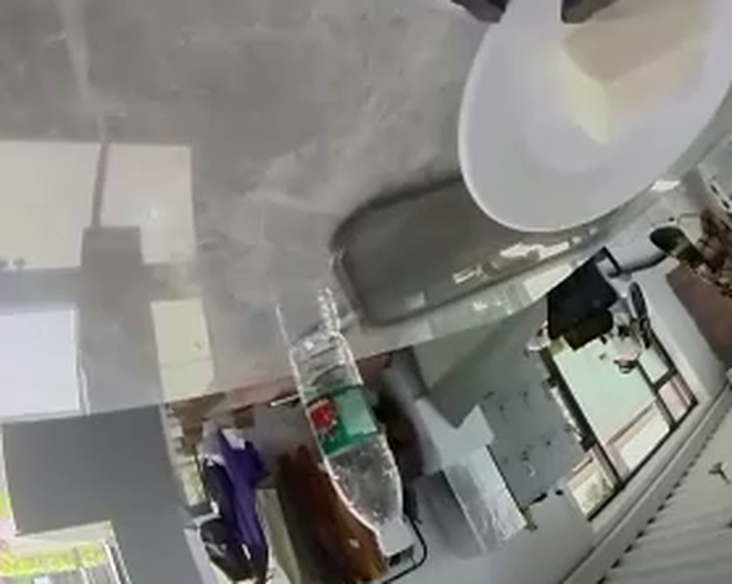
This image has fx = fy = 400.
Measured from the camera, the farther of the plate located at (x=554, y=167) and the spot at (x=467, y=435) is the spot at (x=467, y=435).
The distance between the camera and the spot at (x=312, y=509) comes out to 2.51 meters.
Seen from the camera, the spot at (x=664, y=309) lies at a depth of 4.17 meters.
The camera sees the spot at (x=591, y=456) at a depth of 3.87 meters.
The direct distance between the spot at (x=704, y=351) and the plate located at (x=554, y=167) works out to 5.66 meters.
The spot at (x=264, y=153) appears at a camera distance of 0.21 meters.
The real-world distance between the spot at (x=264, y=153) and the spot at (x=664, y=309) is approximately 5.53 meters.
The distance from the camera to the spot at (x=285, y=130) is 0.20 meters.
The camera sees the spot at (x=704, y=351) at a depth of 3.87 meters.
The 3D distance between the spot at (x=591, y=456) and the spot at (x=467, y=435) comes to 2.14 meters.
